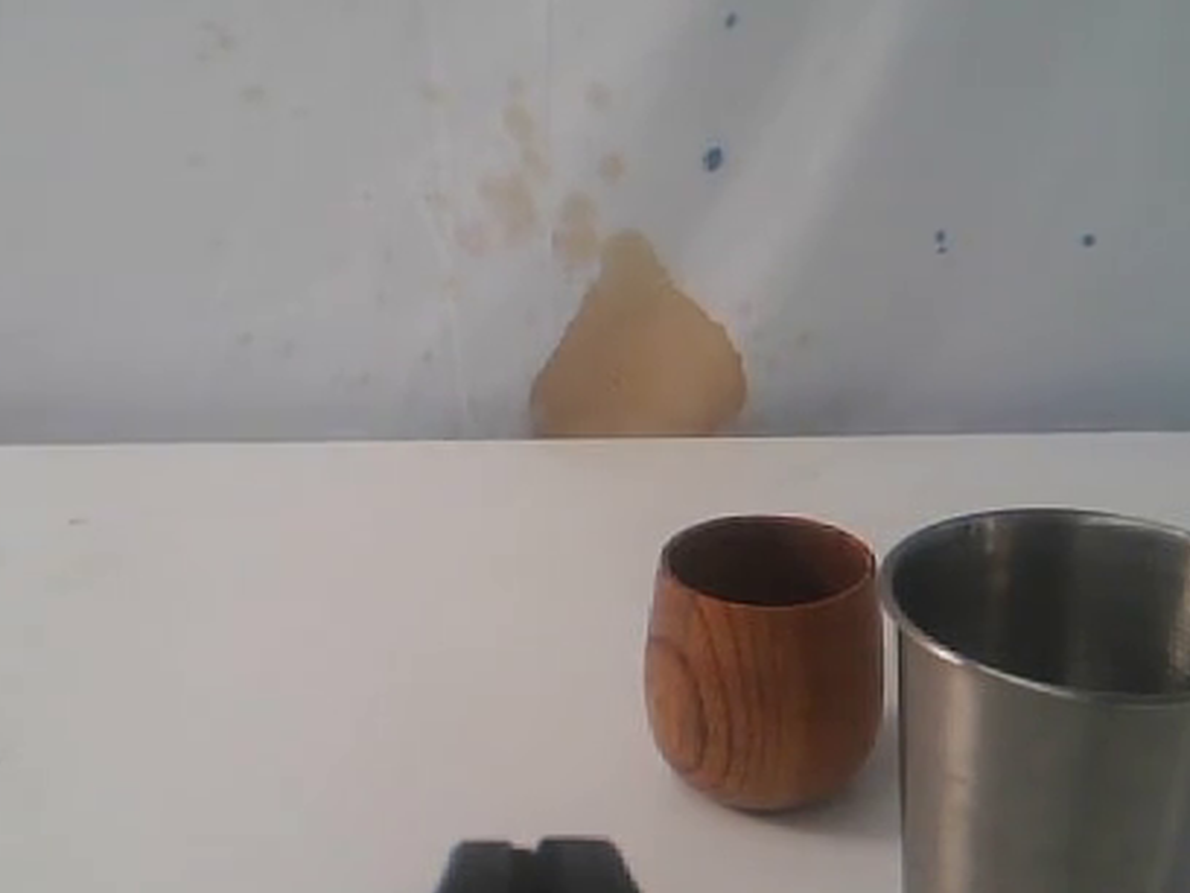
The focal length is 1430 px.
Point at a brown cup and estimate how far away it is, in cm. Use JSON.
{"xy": [762, 660], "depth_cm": 40.6}
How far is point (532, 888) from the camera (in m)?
0.104
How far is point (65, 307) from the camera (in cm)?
73.6
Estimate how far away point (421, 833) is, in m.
0.441
